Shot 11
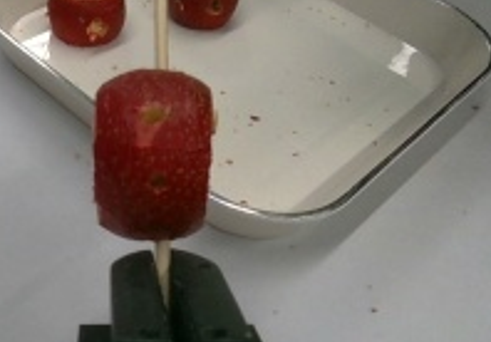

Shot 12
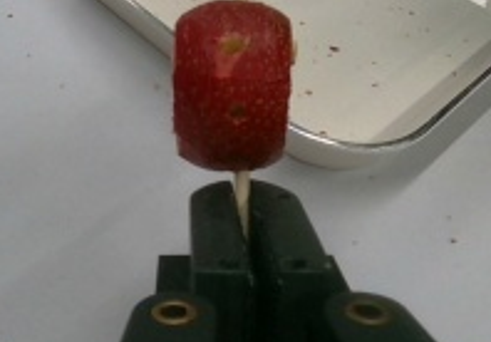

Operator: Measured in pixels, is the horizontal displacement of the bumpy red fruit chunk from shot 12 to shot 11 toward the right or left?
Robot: left
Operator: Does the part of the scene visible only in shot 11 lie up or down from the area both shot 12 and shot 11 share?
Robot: up
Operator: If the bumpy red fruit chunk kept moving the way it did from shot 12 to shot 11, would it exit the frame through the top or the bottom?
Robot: the bottom
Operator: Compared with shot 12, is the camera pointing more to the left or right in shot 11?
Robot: right
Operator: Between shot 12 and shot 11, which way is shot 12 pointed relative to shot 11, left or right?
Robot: left
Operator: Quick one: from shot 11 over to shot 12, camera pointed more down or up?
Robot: down
